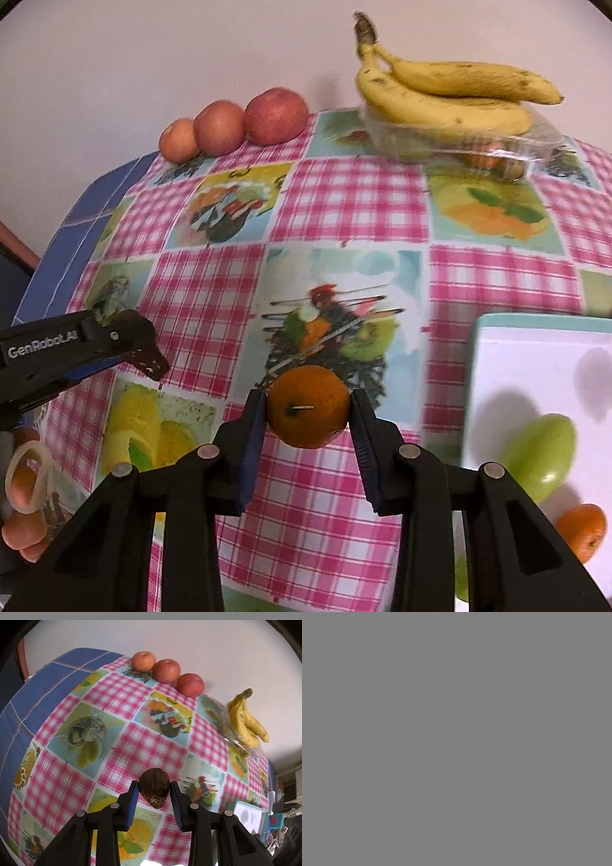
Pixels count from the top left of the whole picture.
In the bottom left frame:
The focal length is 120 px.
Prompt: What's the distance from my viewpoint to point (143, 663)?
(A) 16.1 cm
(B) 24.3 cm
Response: B

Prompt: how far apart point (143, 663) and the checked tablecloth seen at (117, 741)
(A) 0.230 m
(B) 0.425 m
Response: A

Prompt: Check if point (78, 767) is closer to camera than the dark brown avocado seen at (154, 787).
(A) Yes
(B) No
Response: B

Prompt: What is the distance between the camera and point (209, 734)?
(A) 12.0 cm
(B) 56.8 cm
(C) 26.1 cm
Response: C

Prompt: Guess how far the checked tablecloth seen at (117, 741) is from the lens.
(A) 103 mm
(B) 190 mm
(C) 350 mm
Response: B

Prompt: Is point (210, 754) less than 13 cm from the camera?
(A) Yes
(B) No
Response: B

